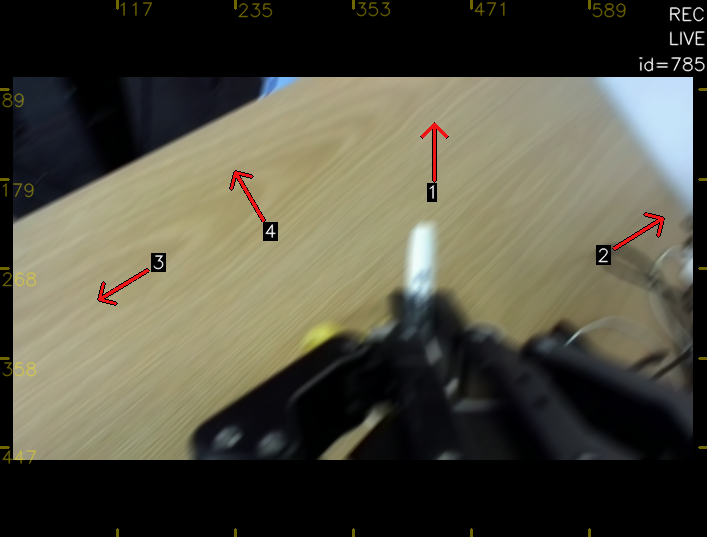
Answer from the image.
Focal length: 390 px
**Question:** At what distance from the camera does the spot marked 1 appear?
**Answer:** About 0.555 meters

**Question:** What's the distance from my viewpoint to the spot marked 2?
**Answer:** About 0.729 meters

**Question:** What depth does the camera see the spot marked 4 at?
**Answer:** About 0.425 meters

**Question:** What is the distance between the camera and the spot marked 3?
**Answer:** About 0.351 meters

